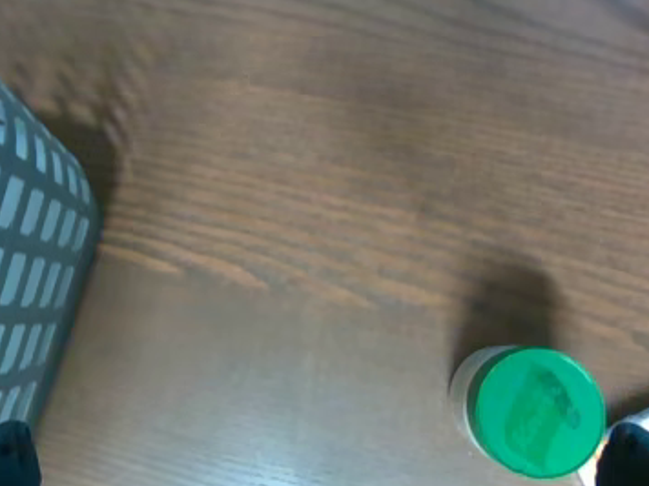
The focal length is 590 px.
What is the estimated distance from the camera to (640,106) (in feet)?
1.35

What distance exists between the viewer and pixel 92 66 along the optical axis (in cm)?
43.5

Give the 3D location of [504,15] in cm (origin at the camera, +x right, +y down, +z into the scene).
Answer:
(12.8, -16.3, 42.7)

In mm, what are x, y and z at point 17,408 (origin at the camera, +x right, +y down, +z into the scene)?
(-178, 96, 336)

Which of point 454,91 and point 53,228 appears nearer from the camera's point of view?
point 53,228

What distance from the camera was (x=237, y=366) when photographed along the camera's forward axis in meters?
0.39

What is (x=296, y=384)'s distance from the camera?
0.39 meters

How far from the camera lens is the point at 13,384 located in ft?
1.05

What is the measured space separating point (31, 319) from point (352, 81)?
26.1cm

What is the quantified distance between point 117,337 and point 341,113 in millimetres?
220

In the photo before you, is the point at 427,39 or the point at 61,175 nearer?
the point at 61,175

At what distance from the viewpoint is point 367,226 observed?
1.332 feet

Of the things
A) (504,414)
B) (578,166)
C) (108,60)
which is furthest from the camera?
(108,60)

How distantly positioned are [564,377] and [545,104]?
0.661 feet

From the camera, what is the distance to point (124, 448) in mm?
389

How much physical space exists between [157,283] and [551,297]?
265 mm

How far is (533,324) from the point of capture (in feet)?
1.28

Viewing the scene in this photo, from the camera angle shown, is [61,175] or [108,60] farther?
[108,60]

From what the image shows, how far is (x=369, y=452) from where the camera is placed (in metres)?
0.38

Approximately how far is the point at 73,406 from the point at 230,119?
8.90 inches

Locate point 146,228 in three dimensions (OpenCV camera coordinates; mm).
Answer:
(-125, -10, 413)

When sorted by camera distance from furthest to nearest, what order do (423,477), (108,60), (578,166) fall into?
(108,60) > (578,166) > (423,477)

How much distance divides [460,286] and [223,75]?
0.738 ft
